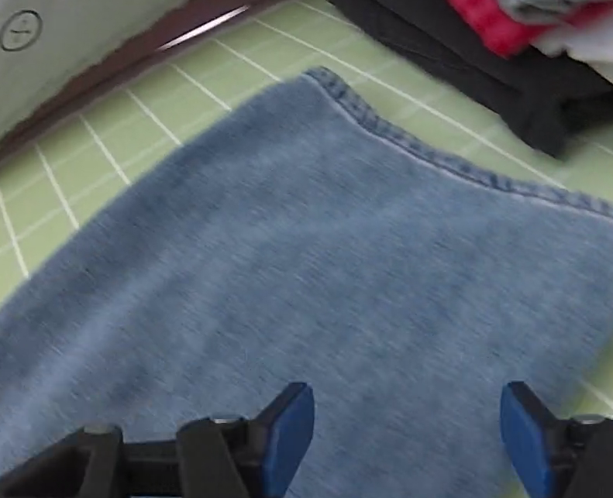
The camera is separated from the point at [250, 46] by 0.401m.
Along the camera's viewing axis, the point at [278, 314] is 0.227m out.
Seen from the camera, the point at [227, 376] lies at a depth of 0.212m.
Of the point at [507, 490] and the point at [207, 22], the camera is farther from the point at [207, 22].
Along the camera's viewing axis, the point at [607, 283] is 0.182m out.
